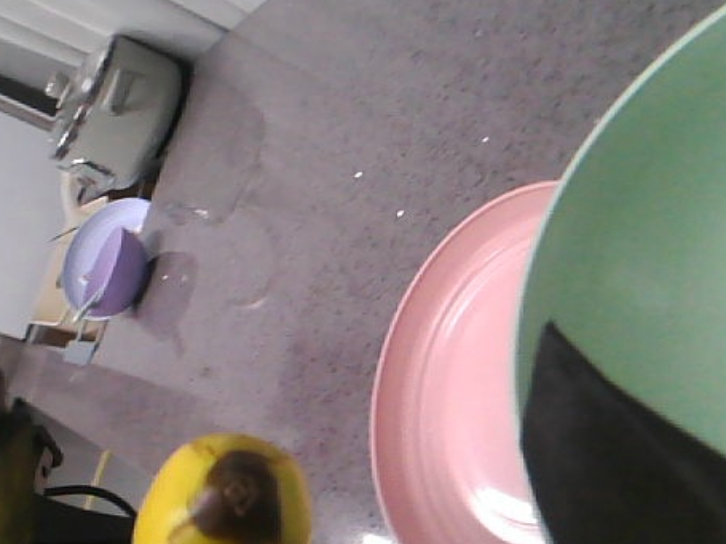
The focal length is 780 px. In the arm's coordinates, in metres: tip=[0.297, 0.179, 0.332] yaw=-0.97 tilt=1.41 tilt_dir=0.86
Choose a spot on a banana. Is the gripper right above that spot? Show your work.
Banana: pixel (222, 525)
Where the gripper would land: right of the image
Error right in the image: about -0.027 m
Error up in the image: about -0.001 m
Image right, in the arm's axes = (cos(yaw), sin(yaw)) = (cos(-0.97), sin(-0.97)) = (0.565, -0.825)
Image up, in the arm's axes = (-sin(yaw), cos(yaw)) = (0.825, 0.565)
Move = error right * image right + error up * image up = -0.027 * (0.565, -0.825) + (-0.001) * (0.825, 0.565) = (-0.016, 0.022) m
Goal = tip + move = (0.297, 0.179) + (-0.016, 0.022) = (0.281, 0.201) m
Distance to move = sqrt((-0.016)^2 + 0.022^2) = 0.027 m
Lined up (within 0.02 m)? 0.027 >= 0.02, so no
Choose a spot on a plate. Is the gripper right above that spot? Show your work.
Plate: pixel (449, 474)
Where the gripper would land: right of the image
Error right in the image: about -0.169 m
Error up in the image: about 0.158 m
Image right, in the arm's axes = (cos(yaw), sin(yaw)) = (cos(-0.97), sin(-0.97)) = (0.565, -0.825)
Image up, in the arm's axes = (-sin(yaw), cos(yaw)) = (0.825, 0.565)
Move = error right * image right + error up * image up = -0.169 * (0.565, -0.825) + 0.158 * (0.825, 0.565) = (0.035, 0.229) m
Goal = tip + move = (0.297, 0.179) + (0.035, 0.229) = (0.332, 0.408) m
Distance to move = sqrt(0.035^2 + 0.229^2) = 0.232 m
Lined up (within 0.02 m)? 0.232 >= 0.02, so no
